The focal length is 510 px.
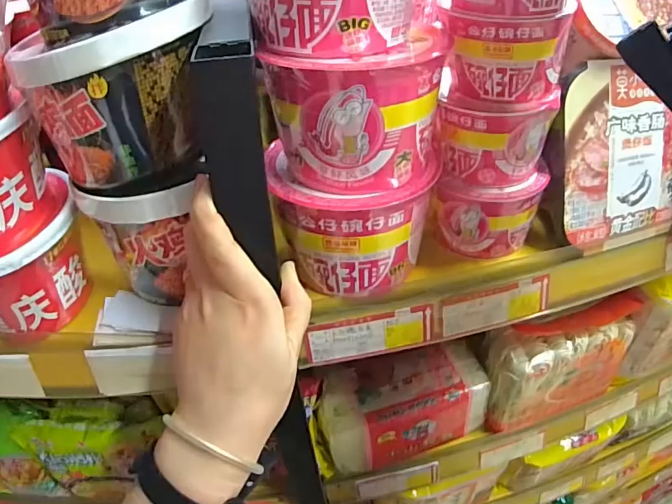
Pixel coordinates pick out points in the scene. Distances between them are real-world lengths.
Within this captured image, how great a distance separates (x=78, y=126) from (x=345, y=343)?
230 millimetres

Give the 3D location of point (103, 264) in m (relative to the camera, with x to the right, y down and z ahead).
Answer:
(-0.189, 0.016, 0.384)

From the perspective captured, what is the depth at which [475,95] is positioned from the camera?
320 mm

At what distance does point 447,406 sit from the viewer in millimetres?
503

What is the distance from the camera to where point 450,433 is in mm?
529

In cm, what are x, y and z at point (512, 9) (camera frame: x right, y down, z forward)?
(10.3, -14.1, 26.1)

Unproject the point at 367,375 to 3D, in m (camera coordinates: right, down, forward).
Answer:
(0.030, 0.131, 0.526)

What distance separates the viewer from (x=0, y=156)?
0.858 feet

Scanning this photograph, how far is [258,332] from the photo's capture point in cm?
27.5

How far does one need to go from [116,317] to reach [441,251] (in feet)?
0.83

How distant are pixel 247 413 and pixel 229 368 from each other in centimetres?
2.9

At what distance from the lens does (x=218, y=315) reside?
0.28m

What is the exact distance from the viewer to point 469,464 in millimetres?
556

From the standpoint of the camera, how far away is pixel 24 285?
29.9 centimetres

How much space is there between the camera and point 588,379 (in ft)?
1.73
